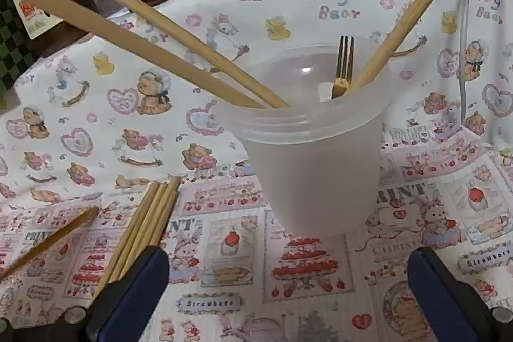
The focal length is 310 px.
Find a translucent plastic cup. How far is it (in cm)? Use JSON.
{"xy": [312, 154], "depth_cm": 14.1}
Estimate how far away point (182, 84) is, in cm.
22.0
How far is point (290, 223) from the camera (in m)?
0.200
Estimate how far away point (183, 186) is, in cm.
26.3
